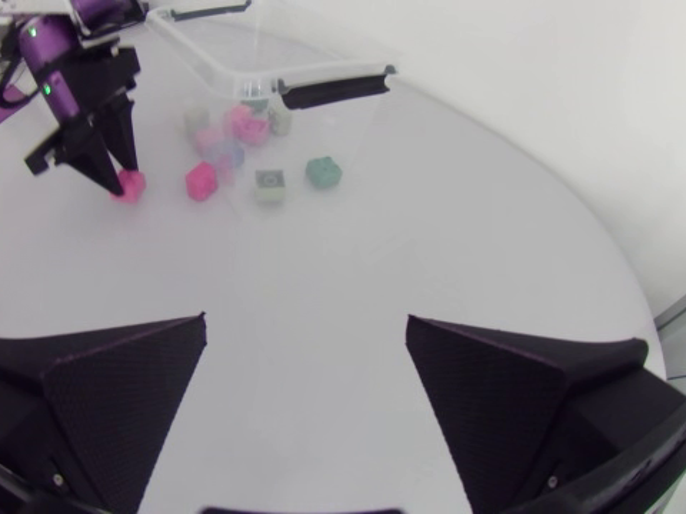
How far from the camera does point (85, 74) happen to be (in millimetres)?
170

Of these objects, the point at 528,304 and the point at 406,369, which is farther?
the point at 528,304

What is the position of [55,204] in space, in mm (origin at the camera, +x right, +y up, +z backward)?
(-353, 60, -281)

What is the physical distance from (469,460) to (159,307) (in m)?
0.275

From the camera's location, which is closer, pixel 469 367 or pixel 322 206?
pixel 469 367

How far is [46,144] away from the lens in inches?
6.73

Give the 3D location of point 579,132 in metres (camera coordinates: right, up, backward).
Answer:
(0.486, 0.239, -0.492)

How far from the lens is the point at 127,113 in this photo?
0.835 ft

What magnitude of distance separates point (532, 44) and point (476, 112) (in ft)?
0.652

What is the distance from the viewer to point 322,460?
22.1 centimetres

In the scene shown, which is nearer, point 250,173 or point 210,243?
point 210,243

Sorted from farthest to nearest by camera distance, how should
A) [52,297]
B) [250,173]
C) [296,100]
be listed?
[250,173], [52,297], [296,100]

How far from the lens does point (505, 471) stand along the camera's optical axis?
52 mm

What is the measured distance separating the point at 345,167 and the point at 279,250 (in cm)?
13.4

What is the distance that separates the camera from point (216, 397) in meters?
0.230

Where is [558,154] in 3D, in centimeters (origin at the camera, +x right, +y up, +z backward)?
(46.0, 20.5, -55.2)

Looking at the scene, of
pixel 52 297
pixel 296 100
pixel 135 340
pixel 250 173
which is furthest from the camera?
pixel 250 173

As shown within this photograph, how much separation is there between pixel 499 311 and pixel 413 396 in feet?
0.489

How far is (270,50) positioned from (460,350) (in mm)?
472

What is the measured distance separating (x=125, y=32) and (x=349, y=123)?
2.924 feet

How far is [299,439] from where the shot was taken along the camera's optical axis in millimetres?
228

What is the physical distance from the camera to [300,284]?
0.306 meters

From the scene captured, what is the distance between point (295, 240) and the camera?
0.334 meters
